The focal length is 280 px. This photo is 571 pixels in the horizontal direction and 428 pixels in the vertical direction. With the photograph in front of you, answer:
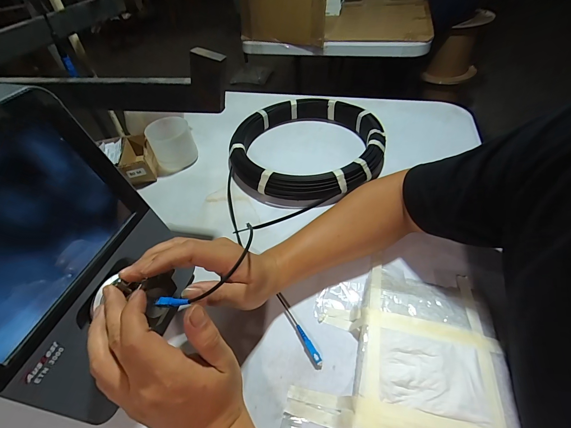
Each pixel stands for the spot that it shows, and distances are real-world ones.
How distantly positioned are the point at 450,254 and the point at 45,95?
0.491 metres

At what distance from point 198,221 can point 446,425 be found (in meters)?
0.411

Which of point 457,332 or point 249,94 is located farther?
point 249,94

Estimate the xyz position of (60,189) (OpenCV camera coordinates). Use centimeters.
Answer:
(-20.2, -2.2, 25.4)

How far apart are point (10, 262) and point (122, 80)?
251 millimetres

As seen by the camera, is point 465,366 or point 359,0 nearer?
point 465,366

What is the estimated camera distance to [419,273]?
0.385 m

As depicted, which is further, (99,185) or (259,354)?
(259,354)

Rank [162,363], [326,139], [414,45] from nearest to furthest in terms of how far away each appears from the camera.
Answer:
[162,363], [326,139], [414,45]

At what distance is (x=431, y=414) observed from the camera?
25.2 centimetres

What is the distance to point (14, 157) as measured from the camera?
0.224 meters

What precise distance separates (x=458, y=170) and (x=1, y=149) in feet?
1.393

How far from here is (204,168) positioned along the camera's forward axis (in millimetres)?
582

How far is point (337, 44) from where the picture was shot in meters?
1.024

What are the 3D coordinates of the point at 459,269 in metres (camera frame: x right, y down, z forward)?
(0.234, 0.074, 0.382)

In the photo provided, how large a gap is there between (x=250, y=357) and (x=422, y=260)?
264 millimetres

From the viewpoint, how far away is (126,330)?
21.1 centimetres

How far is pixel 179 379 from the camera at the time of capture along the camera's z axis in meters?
0.213

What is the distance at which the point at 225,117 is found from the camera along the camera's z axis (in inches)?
27.48

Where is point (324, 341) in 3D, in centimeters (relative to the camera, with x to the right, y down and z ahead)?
(4.6, 15.0, 33.4)

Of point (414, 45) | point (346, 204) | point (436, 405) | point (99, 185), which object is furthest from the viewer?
point (414, 45)

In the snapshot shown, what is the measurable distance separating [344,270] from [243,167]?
0.256 m

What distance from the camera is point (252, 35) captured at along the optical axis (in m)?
1.121
